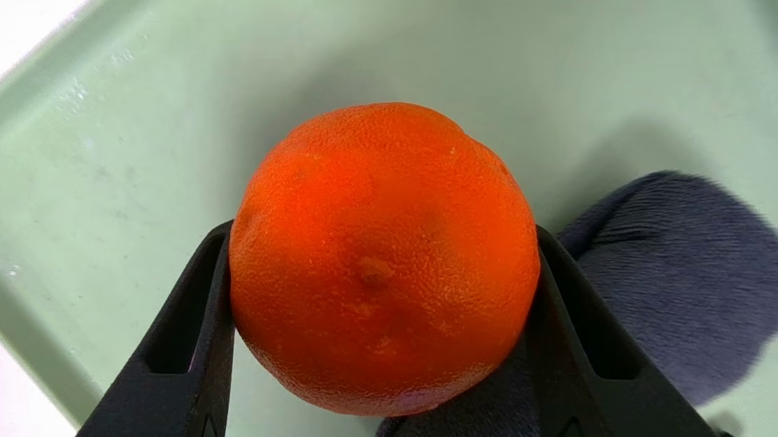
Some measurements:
Right or left: which direction should I push the tray at (86, 173) to widen its gap from the photo's centre line? Answer: Left.
Someone facing the camera is told to glance toward the dark grey cloth at (674, 249). With 12 o'clock straight ahead, should they glance nearer 9 o'clock or 3 o'clock? Answer: 9 o'clock.
If something struck the tray at (86, 173) on its right as seen in the photo, would the tray at (86, 173) move toward the middle or the edge of the frame? Answer: The edge.
